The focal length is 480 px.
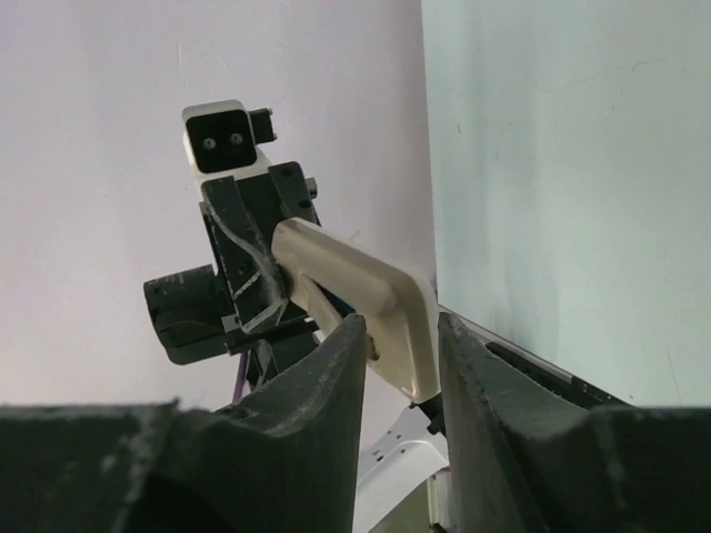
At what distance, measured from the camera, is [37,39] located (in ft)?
1.976

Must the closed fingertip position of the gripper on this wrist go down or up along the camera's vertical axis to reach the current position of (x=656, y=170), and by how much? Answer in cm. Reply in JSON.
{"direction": "up", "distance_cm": 9.8}

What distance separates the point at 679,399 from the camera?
1.256 ft

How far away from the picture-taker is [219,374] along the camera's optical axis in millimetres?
749

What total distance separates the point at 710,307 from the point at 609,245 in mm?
106

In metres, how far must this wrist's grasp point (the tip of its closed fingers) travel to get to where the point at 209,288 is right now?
0.259

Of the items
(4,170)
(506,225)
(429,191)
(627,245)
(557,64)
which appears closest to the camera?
(627,245)

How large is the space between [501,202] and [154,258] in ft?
1.558

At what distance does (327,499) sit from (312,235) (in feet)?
0.522

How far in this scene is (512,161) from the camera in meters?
0.546

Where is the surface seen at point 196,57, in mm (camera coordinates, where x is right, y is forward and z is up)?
(-210, 657, 278)

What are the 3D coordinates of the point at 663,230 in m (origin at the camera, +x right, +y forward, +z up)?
(0.257, 0.372, 0.030)

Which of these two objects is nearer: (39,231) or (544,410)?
(544,410)

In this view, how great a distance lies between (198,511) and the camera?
0.037 m

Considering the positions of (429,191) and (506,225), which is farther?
(429,191)

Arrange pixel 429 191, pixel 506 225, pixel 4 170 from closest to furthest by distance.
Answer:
pixel 506 225 < pixel 4 170 < pixel 429 191

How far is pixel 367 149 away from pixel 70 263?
1.442 ft

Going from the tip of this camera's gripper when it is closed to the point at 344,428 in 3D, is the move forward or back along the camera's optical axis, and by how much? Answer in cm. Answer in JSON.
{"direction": "back", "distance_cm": 5.7}

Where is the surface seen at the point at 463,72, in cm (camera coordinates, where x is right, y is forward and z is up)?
(14.1, 60.8, 25.2)

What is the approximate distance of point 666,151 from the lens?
0.360 meters

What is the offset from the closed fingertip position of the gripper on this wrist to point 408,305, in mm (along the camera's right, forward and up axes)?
(3, 7, 5)

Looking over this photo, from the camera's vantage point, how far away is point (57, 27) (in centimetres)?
60.5

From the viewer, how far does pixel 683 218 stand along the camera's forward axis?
355 millimetres

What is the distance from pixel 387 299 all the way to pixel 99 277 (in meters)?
0.622

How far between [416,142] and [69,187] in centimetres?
49.1

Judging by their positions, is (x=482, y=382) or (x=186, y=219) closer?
(x=482, y=382)

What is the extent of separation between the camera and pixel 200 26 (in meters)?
0.652
